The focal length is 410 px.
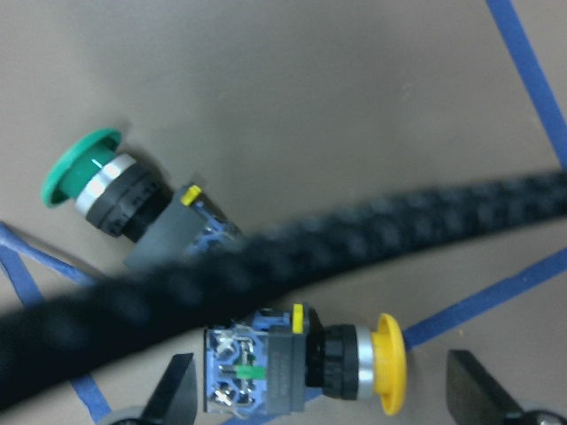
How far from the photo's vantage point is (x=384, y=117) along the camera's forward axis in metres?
0.182

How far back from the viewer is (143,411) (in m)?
0.112

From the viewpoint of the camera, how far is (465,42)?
0.179 metres

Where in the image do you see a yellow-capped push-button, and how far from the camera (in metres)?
(306, 363), 0.156 metres

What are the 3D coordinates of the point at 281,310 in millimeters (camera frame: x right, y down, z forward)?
(-2, 41, 174)

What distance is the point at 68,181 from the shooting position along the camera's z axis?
5.94 inches

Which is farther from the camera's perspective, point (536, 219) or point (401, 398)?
point (536, 219)

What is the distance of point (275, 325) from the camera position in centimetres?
16.1

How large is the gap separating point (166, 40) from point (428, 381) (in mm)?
195

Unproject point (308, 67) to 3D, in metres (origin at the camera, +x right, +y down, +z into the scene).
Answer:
(0.010, -0.064, 0.178)

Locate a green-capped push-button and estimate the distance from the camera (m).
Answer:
(116, 199), 0.153 m

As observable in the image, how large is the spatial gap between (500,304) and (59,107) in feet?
0.713

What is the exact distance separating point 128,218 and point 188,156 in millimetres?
41

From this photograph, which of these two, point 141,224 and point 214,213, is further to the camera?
point 214,213

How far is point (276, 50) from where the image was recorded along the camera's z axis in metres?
0.177

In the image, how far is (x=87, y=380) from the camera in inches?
7.40

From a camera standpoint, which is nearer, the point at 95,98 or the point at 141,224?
the point at 141,224

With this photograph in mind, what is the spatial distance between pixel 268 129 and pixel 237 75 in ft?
0.087

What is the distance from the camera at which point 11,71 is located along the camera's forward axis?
175mm
